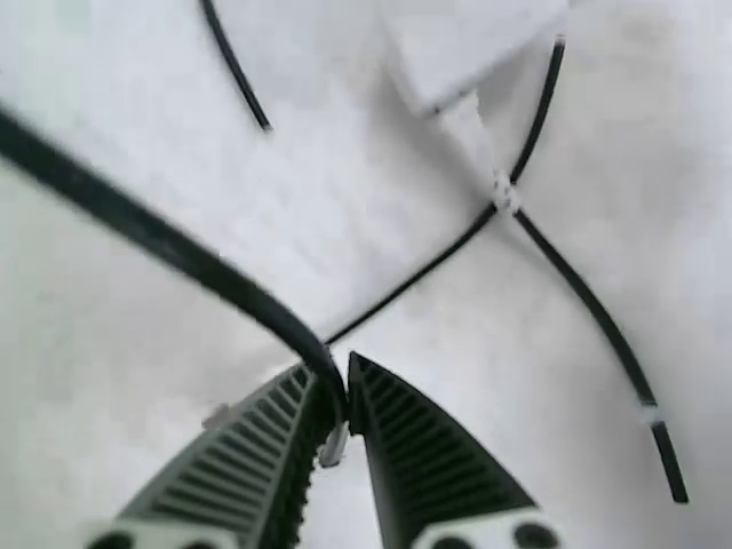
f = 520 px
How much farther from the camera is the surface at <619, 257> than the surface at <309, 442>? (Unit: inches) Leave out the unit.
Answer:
3.1
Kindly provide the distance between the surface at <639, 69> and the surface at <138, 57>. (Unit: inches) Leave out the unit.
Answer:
6.3
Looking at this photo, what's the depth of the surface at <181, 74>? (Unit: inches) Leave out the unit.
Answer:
6.7
